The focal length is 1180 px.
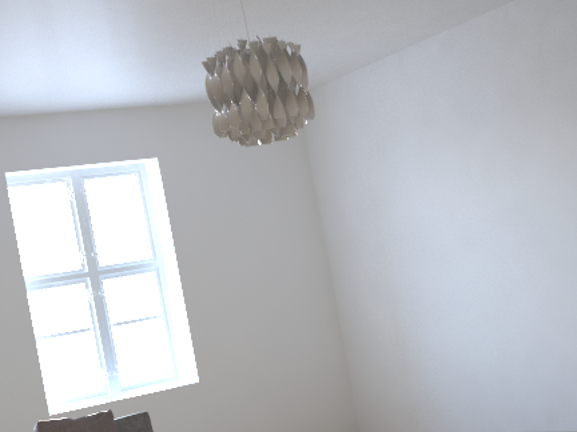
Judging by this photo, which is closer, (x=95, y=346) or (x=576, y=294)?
(x=576, y=294)

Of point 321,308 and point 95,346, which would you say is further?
point 321,308

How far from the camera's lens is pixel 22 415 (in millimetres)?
8012

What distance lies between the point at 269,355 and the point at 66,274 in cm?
171

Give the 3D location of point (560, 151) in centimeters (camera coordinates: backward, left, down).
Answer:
(-745, -170, -40)

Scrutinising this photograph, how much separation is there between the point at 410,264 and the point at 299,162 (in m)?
1.42

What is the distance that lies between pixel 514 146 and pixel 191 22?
239 cm

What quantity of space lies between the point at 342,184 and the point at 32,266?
2489 mm

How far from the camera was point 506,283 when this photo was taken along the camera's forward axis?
796 centimetres

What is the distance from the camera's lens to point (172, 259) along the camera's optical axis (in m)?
8.90

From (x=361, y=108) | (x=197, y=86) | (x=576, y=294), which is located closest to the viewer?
(x=576, y=294)

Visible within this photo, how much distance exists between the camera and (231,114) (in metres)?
3.94

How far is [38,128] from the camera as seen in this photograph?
8.43 meters

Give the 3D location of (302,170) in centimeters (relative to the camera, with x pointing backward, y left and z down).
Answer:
(-962, -11, -37)

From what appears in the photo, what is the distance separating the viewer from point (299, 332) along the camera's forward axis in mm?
9352

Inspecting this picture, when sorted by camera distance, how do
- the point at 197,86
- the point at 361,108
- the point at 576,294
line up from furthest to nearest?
the point at 361,108 > the point at 197,86 > the point at 576,294

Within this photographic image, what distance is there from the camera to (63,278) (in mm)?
8561

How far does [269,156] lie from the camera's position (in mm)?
9464

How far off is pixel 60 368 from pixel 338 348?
230 cm

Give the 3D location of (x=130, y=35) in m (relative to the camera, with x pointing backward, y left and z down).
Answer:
(-6.66, 0.88, -1.00)

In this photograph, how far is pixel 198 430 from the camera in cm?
872

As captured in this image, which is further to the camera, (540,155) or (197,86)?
(197,86)

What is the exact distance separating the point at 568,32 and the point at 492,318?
6.60ft
